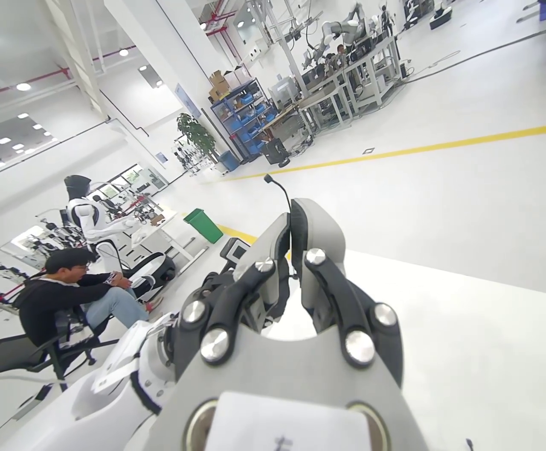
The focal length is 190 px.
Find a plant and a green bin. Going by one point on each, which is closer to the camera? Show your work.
Plant: at (198, 135), depth ~ 518.8 cm
Green bin: at (198, 220), depth ~ 244.2 cm
Depths: 244.2 < 518.8
Closer to the camera: green bin
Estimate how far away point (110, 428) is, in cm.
18.4
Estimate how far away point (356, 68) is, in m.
3.34
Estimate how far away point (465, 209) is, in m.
1.18
